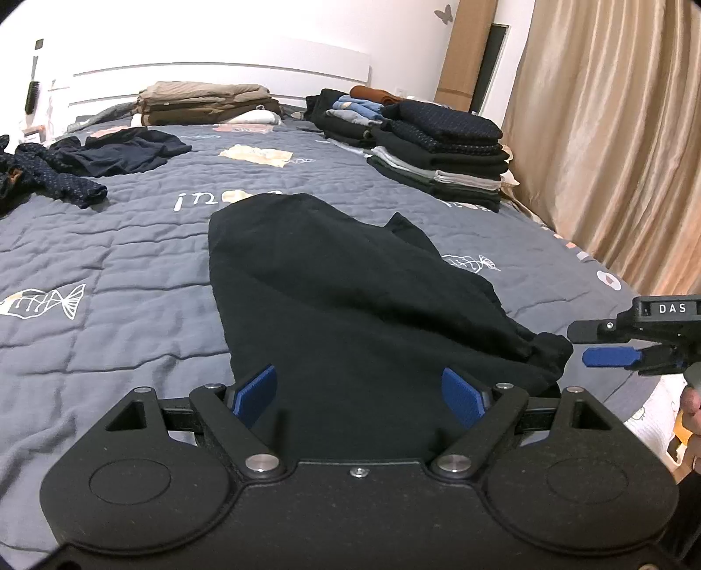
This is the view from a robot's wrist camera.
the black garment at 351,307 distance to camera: 10.7 inches
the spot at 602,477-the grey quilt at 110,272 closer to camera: The spot at 602,477
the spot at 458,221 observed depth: 25.6 inches
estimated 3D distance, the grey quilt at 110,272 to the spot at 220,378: 8.1 inches
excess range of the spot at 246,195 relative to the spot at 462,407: 17.0 inches
